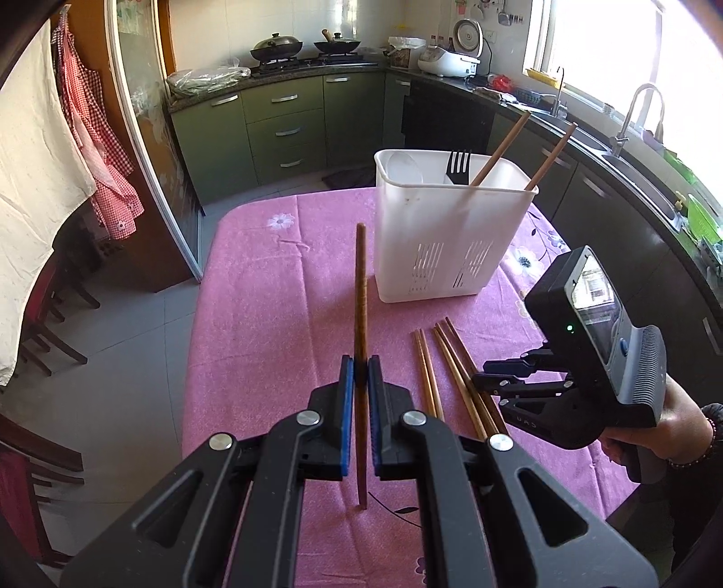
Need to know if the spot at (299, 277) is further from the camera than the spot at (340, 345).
Yes
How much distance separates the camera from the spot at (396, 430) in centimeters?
7.8 cm
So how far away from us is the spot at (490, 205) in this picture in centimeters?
20.6 cm
